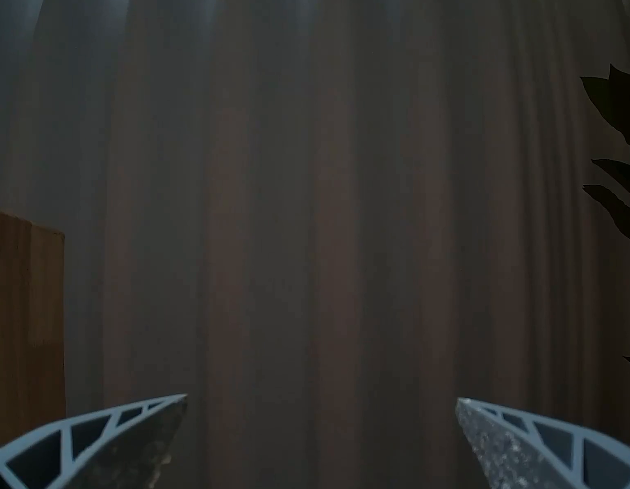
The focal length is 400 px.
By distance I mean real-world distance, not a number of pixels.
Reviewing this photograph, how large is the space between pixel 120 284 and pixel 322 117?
57.0 centimetres

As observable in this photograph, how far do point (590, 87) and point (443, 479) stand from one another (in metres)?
0.850

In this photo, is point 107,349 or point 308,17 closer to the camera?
point 107,349

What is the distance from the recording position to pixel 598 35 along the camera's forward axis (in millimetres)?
1021

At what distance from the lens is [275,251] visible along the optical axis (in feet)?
2.793

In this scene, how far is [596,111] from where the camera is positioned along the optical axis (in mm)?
966

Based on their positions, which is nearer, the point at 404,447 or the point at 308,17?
the point at 404,447

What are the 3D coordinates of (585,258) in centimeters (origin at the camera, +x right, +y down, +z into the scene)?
(64.2, 2.3, 88.9)

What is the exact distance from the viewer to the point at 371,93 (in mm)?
927

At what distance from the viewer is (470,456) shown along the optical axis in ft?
2.590

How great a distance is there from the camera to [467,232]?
2.898 ft

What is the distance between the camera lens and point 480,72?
0.951 m

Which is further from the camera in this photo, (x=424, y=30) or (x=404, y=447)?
(x=424, y=30)

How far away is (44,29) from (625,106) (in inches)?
51.78

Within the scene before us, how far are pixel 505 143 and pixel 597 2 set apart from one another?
64.0cm

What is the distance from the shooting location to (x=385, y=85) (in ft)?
3.066

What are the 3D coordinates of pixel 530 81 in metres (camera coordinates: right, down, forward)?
(0.526, -0.408, 0.948)

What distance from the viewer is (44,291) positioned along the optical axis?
0.991ft

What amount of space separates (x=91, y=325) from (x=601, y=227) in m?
1.213

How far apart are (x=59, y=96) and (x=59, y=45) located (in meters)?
0.146

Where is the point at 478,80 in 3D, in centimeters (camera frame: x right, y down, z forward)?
(39.1, -39.9, 94.9)
